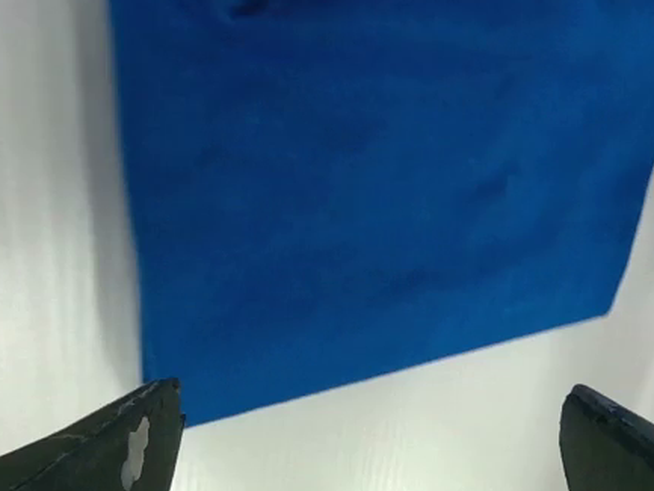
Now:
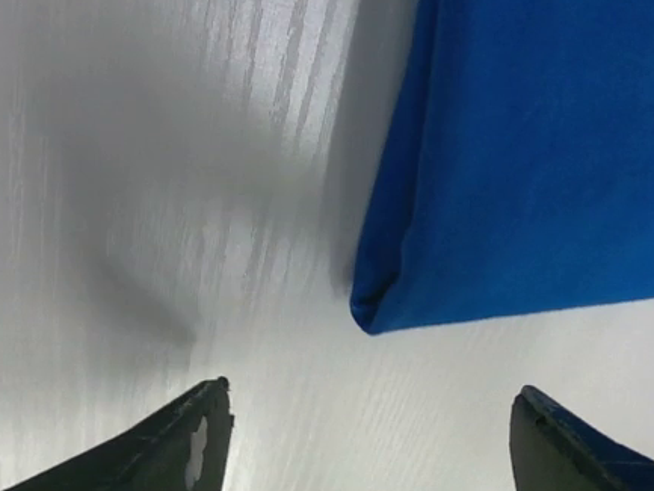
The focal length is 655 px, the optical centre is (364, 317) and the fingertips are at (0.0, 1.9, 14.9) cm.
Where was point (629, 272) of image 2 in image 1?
[376, 356]
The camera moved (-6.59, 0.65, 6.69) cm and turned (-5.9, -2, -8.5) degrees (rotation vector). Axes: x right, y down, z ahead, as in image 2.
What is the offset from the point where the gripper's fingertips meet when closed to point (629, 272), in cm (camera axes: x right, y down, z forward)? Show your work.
Same point in image 1: (376, 356)
Lens distortion: small
Without the rotation = (376, 356) rotated by (5.9, 2, 8.5) degrees = (398, 292)
Parallax in x = 398 - 629 = -231 px
Pixels from centre = 398 - 364 = 34 px
Depth = (focal length * move right - pixels from centre * move ahead) / parallax = (655 * (-6.59) - 34 * 6.69) / (-231) = (-4316.45 - 227.46) / (-231) = -4543.91 / (-231) = 19.7 cm
Right of the camera = (x - centre x) * depth / focal length = (629 - 364) * 19.7 / 655 = 8.0 cm
Down from the camera = (y - centre y) * depth / focal length = (272 - 317) * 19.7 / 655 = -1.4 cm
Offset = (right, down, depth) - fingertips = (8.0, -1.4, 19.7) - (0.0, 1.9, 14.9) = (8.0, -3.3, 4.8) cm
If I closed now, would that point be between the fingertips? no
